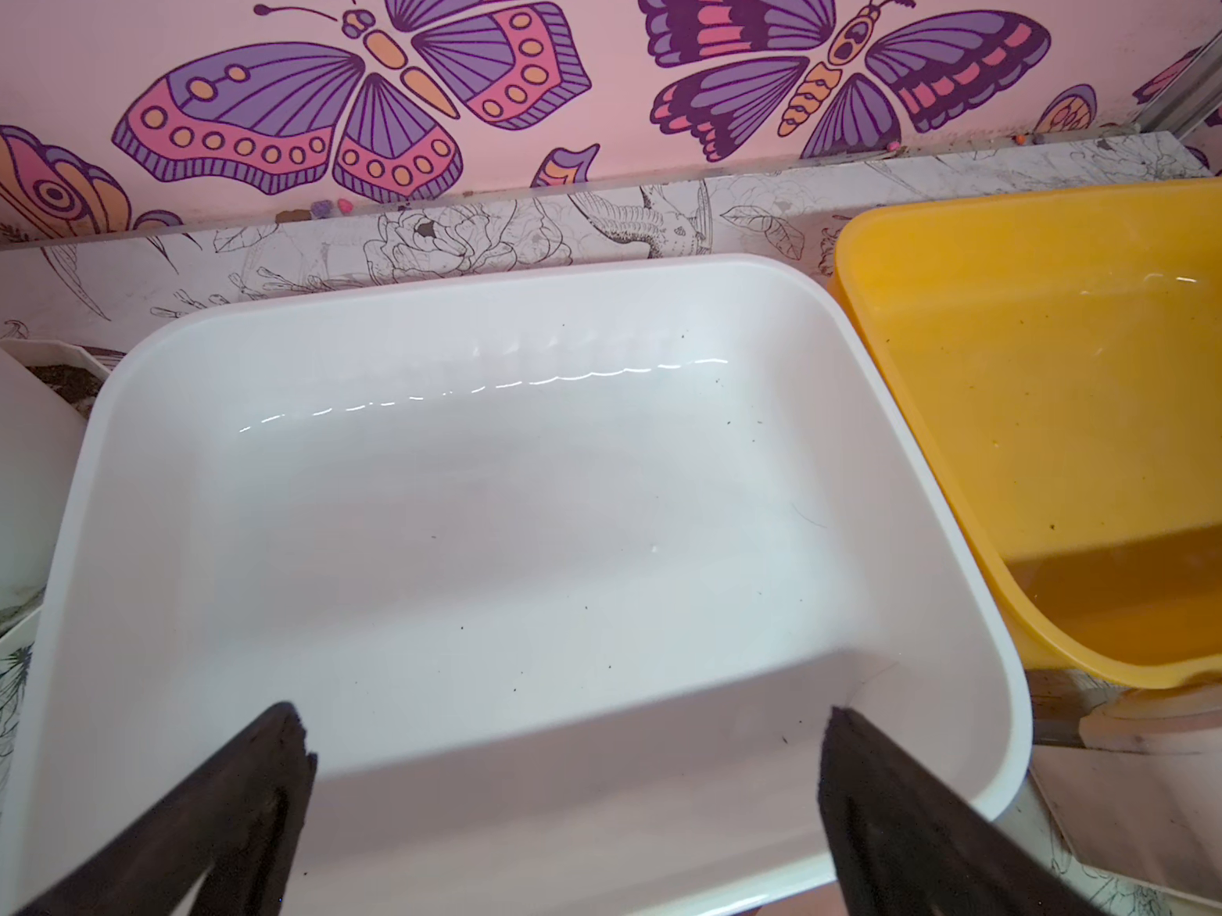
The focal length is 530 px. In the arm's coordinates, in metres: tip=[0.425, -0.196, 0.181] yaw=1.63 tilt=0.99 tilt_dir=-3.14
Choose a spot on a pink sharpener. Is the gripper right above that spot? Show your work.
Pink sharpener: at (1180, 732)
Spot straight below the gripper: (534, 748)
Gap right in the picture: about 0.228 m
Gap up in the picture: about 0.004 m
Picture right, in the arm's axes = (cos(yaw), sin(yaw)) = (cos(1.63), sin(1.63)) = (-0.059, 0.998)
Picture up, in the arm's axes = (-sin(yaw), cos(yaw)) = (-0.998, -0.059)
Move = gap right * picture right + gap up * picture up = 0.228 * (-0.059, 0.998) + 0.004 * (-0.998, -0.059) = (-0.017, 0.227) m
Target = tip + move = (0.425, -0.196) + (-0.017, 0.227) = (0.408, 0.031) m
Distance to move = sqrt((-0.017)^2 + 0.227^2) = 0.228 m
Lined up (within 0.02 m)? 0.228 >= 0.02, so no
